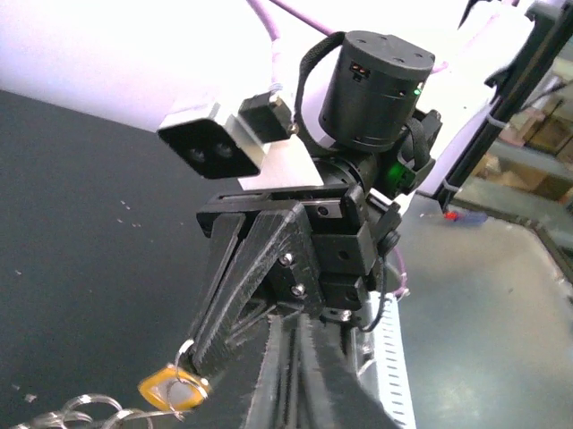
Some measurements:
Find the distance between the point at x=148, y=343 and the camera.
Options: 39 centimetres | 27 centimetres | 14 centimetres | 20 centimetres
39 centimetres

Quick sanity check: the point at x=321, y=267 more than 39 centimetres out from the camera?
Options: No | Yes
No

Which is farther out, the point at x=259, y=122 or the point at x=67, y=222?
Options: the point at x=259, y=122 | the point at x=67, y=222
the point at x=67, y=222

